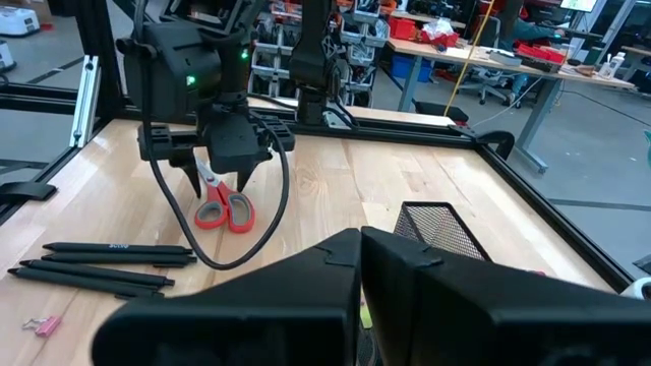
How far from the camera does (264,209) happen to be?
0.446 meters

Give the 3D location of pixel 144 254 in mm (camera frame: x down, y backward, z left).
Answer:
(74, -343, 191)

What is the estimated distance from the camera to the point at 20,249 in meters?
0.333

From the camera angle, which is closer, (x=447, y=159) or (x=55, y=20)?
(x=447, y=159)

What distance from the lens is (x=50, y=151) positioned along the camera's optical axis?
1801mm

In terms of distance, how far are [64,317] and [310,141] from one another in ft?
1.466

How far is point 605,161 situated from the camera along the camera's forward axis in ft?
9.766

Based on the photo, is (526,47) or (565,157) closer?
(526,47)

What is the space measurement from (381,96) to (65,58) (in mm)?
2929

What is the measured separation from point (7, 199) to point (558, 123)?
4.465m

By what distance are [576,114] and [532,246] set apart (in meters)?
4.621

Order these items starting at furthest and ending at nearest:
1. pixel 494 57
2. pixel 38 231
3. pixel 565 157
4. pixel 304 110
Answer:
pixel 565 157
pixel 494 57
pixel 304 110
pixel 38 231

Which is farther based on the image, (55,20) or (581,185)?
(55,20)

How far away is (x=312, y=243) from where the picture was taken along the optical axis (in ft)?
1.339

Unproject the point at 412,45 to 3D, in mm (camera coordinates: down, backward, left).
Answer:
(-930, -2200, -573)

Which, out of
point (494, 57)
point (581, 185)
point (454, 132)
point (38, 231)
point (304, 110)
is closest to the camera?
point (38, 231)

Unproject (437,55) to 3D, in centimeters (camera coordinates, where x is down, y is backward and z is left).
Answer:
(-82.6, -210.8, -71.3)

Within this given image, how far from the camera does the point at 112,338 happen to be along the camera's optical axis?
40mm

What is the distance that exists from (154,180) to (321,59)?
0.328 m

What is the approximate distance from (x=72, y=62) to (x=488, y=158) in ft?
11.835

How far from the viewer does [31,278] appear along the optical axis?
0.304 meters

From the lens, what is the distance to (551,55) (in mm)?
2338

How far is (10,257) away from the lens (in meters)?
0.323
